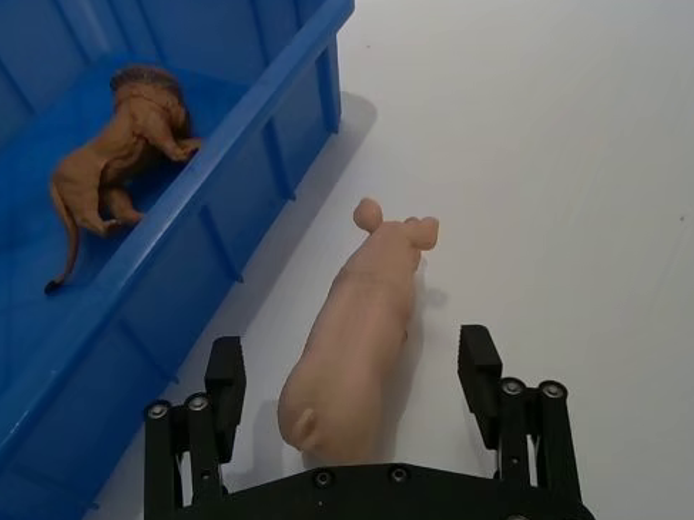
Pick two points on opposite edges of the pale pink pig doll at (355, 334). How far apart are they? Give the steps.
True size ≈ 3.0 cm
Edges: (314, 323), (403, 348)
Apparent size = √((403 − 314)² + (348 − 323)²) = 92 px
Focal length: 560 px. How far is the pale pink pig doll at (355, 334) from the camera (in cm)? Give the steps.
Distance from the camera = focal length × true size ÷ apparent size = 560 × 3.0 ÷ 92 = 18.3 cm
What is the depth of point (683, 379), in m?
0.200
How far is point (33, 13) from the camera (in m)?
0.291
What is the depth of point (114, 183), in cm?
25.2
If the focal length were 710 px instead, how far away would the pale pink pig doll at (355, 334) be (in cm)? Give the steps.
Distance from the camera = focal length × true size ÷ apparent size = 710 × 3.0 ÷ 92 = 23.2 cm
